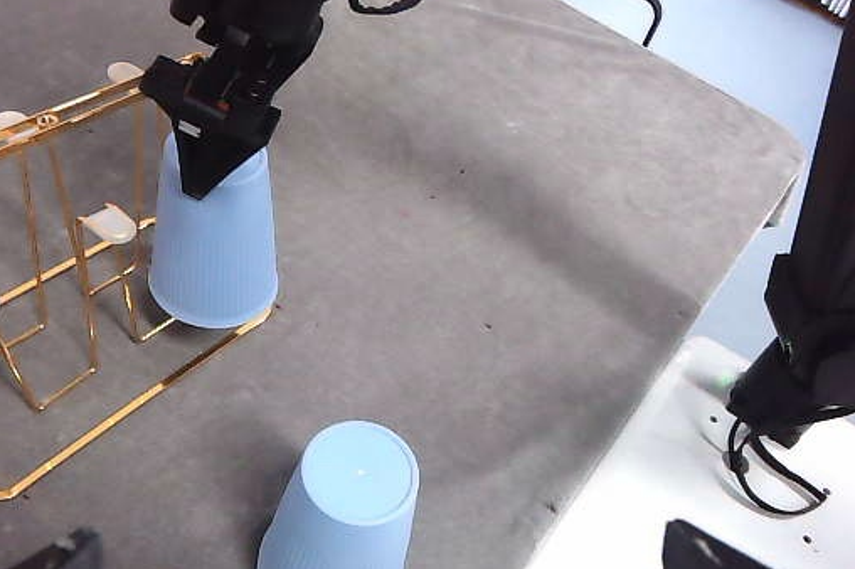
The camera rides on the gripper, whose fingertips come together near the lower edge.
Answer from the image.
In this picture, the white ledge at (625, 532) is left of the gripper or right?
Right.
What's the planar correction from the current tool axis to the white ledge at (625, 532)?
Right 6.4 in / down 8.6 in.
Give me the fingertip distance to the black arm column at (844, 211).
About 16.9 in.
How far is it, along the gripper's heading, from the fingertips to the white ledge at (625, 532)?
About 13.4 in.
